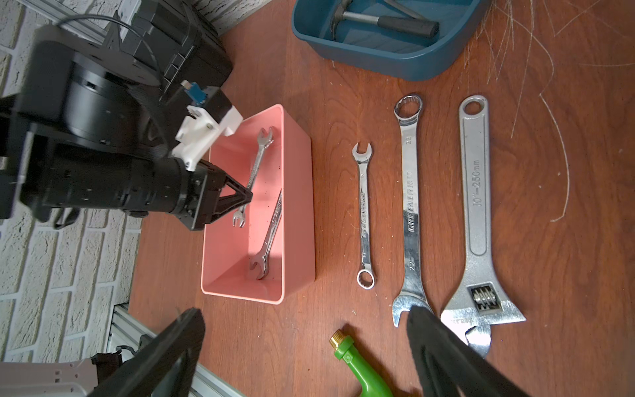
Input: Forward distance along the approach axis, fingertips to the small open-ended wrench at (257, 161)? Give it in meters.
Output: 0.287 meters
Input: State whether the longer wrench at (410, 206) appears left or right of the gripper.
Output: right
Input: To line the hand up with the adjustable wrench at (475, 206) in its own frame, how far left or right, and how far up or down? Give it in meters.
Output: right 0.167 meters, then down 0.021 meters
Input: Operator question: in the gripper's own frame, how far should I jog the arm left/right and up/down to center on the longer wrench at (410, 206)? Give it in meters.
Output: right 0.116 meters, then down 0.037 meters
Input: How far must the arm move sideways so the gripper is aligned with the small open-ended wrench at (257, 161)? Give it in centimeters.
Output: left 8.8 centimeters
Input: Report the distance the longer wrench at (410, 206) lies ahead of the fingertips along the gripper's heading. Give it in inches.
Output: 6.5 inches
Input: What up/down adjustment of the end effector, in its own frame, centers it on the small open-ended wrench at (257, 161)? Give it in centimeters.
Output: down 2.7 centimeters
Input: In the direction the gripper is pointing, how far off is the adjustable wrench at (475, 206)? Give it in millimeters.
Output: 136 millimeters
